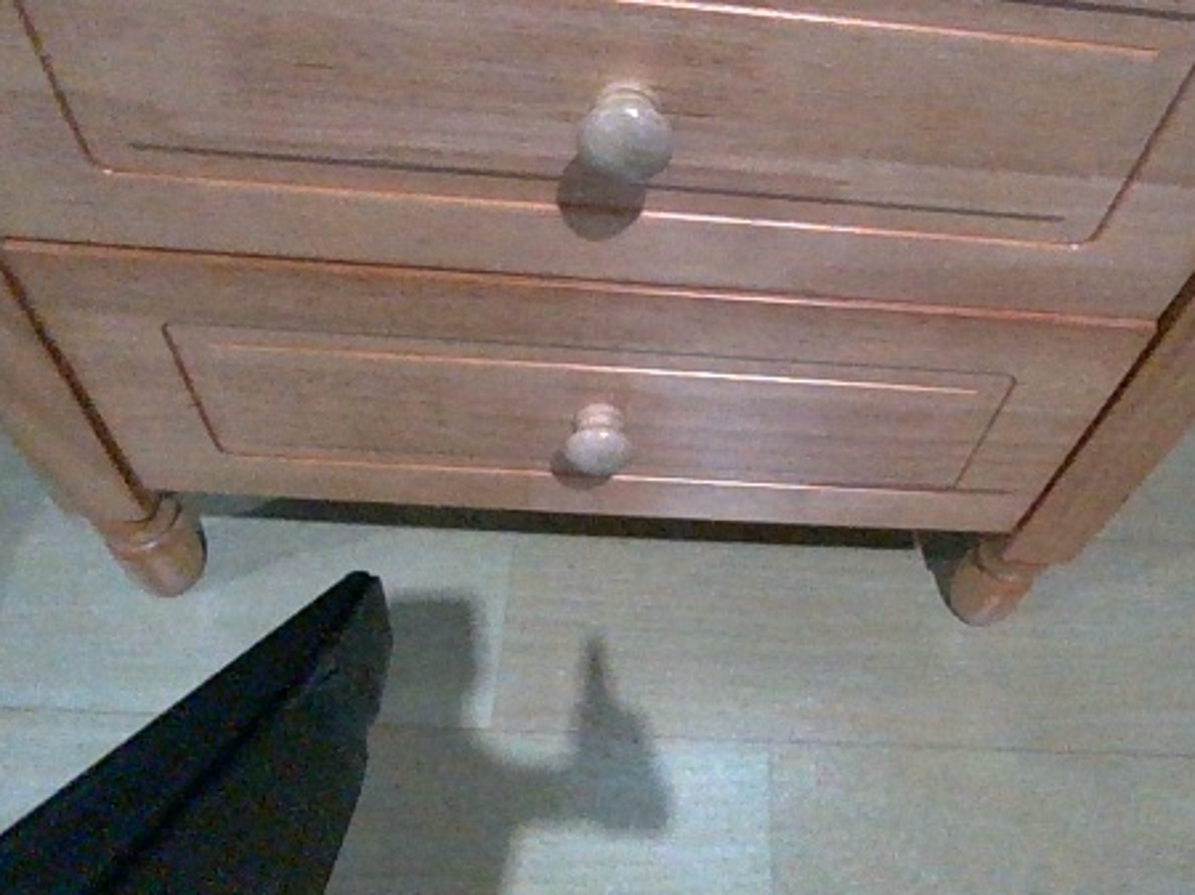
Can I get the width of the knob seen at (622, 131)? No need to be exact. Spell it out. two centimetres
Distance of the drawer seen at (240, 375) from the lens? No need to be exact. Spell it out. thirty-seven centimetres
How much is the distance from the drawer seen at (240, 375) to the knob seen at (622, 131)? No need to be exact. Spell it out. nineteen centimetres
